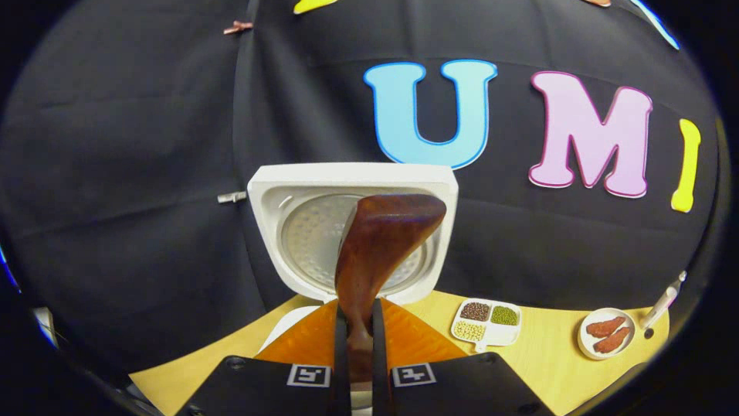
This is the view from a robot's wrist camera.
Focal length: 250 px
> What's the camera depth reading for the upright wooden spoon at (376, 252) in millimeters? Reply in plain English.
Seen from the camera, the upright wooden spoon at (376, 252) lies at a depth of 93 millimeters.
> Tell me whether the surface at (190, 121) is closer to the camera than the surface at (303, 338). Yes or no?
No
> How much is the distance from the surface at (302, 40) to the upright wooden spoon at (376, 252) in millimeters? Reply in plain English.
A string stretched from the surface at (302, 40) to the upright wooden spoon at (376, 252) would measure 846 millimeters.
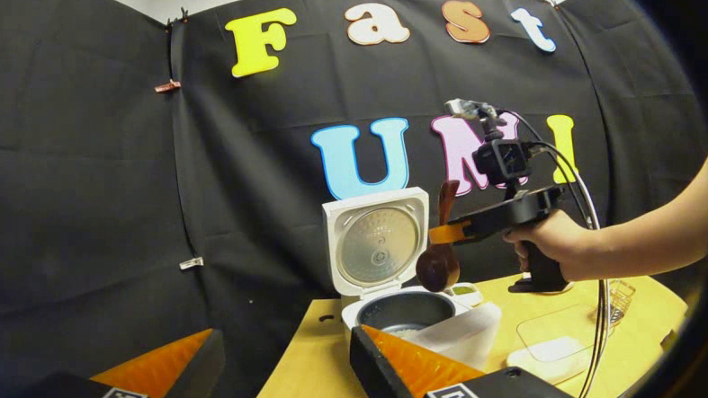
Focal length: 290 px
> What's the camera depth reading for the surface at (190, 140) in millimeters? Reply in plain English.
Seen from the camera, the surface at (190, 140) lies at a depth of 919 millimeters.
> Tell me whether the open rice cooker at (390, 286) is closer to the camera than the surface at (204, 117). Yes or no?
Yes
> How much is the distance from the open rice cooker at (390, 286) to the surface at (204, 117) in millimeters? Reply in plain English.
A string stretched from the open rice cooker at (390, 286) to the surface at (204, 117) would measure 903 millimeters.
